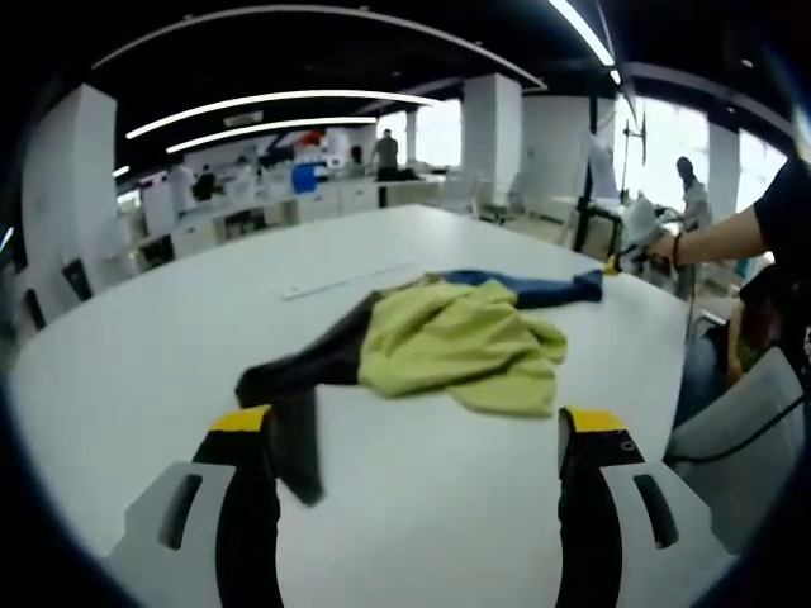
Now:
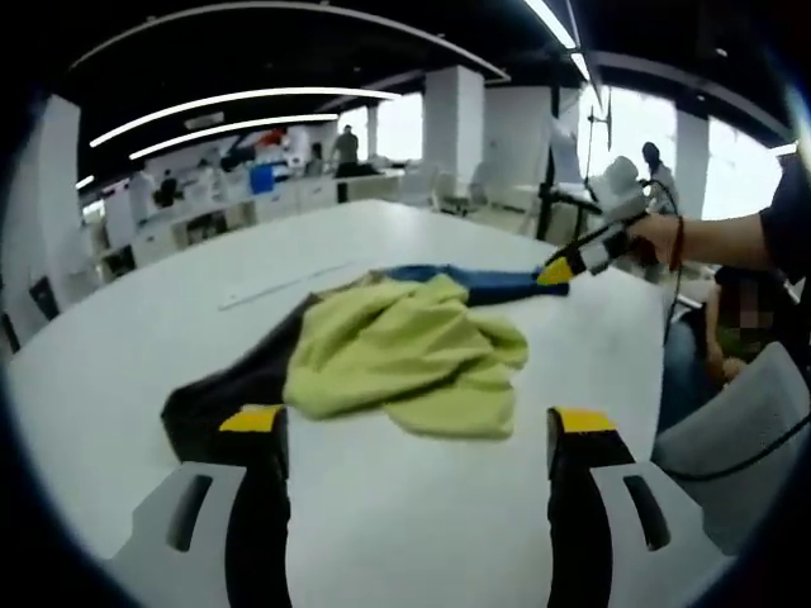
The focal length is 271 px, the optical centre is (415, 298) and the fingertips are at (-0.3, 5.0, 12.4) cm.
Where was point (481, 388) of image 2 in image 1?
[530, 376]
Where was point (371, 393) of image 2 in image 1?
[437, 377]
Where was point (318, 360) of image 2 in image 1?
[389, 347]
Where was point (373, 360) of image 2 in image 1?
[437, 350]
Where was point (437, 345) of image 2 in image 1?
[494, 338]
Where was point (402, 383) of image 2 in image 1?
[464, 369]
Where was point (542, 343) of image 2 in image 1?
[580, 343]
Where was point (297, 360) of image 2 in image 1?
[369, 347]
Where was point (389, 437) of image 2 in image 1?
[452, 415]
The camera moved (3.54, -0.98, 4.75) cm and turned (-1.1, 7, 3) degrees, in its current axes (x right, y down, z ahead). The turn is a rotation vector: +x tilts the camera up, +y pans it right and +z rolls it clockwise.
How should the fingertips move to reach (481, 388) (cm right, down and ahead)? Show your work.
Same point in image 1: (530, 376)
Lens distortion: too large to triangulate
Depth by eye ≈ 25.4 cm
Right of the camera ≈ 6.6 cm
Down from the camera ≈ 9.0 cm
From the fingertips = (right, down, depth) - fingertips = (6.6, 9.0, 25.4) - (-0.3, 5.0, 12.4) = (6.9, 4.0, 13.0) cm
Between the fingers? no
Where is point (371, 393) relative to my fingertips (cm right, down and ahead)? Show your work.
Same point in image 1: (437, 377)
Lens distortion: too large to triangulate
Depth by eye ≈ 24.0 cm
Right of the camera ≈ -4.1 cm
Down from the camera ≈ 8.9 cm
From the fingertips = (right, down, depth) - fingertips = (-4.1, 8.9, 24.0) - (-0.3, 5.0, 12.4) = (-3.8, 3.9, 11.6) cm
Between the fingers? no
